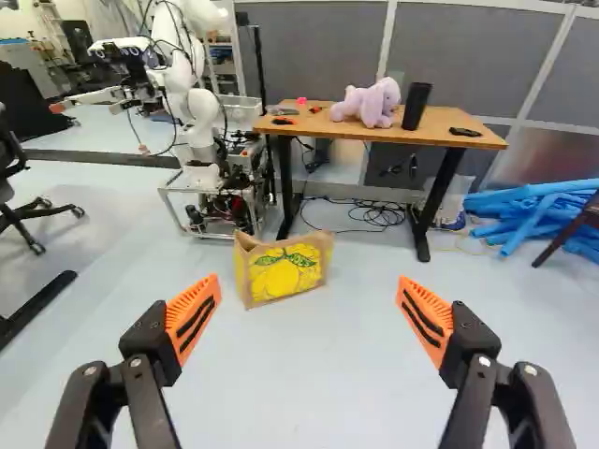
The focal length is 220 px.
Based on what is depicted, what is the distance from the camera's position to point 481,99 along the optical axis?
49.99 inches

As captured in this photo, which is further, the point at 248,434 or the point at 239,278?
the point at 239,278

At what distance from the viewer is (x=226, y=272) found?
1273 millimetres

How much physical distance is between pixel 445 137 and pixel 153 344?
3.711 ft

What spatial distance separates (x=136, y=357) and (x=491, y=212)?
2068 millimetres

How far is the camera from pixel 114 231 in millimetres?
1538

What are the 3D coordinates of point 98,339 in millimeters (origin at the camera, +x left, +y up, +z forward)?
(939, -476, 984)

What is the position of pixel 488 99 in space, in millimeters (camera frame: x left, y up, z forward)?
(-1048, 777, 1264)

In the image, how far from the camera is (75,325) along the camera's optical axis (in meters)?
1.026

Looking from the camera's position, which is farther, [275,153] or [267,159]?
[275,153]

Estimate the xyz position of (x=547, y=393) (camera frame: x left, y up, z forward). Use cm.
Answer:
(-10.0, -6.7, 8.8)

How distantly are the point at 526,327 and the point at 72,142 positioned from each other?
486.4 centimetres

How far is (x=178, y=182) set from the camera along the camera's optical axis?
120.2 centimetres

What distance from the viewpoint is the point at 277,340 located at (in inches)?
38.62

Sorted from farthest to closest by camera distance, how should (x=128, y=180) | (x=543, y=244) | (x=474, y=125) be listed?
1. (x=128, y=180)
2. (x=543, y=244)
3. (x=474, y=125)

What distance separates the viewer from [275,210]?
1727 millimetres

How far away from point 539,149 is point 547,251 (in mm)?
656

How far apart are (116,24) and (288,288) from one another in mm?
7168

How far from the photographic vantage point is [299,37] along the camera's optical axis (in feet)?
4.096

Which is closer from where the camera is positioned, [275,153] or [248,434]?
[248,434]

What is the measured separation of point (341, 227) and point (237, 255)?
0.790m

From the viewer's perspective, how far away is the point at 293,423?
2.517 feet

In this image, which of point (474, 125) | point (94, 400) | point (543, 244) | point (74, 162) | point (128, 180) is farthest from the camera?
point (74, 162)
